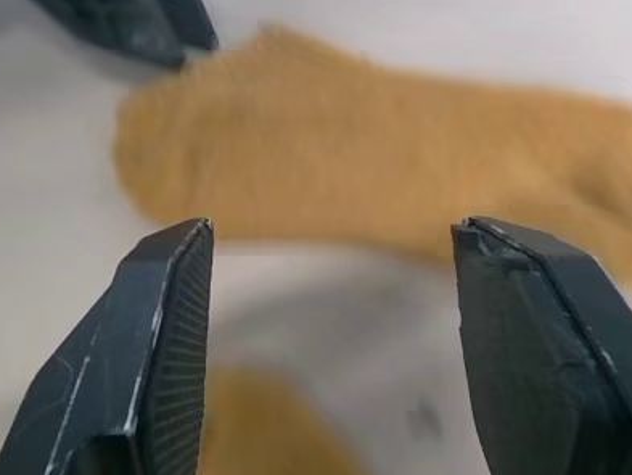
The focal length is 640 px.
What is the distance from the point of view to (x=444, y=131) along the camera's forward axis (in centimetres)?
20.6

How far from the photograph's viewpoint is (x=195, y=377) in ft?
0.27

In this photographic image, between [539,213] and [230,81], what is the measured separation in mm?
105

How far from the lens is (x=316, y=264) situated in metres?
0.17

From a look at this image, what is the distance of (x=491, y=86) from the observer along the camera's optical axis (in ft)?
0.72

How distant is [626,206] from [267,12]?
0.14 metres

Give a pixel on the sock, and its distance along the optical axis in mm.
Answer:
(412,155), 199 mm

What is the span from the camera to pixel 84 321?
68 mm

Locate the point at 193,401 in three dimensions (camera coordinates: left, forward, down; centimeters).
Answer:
(1.5, 7.9, 2.0)

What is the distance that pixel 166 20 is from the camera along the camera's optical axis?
199 millimetres

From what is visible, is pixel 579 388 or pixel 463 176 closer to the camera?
pixel 579 388

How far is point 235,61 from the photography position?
0.693ft

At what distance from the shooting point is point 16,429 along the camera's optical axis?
0.196 feet

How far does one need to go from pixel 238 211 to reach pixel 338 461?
7.6 cm

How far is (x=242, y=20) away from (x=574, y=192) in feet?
0.42

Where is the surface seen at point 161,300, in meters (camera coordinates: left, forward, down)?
(0.017, 0.071, 0.007)

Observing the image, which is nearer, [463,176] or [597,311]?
[597,311]
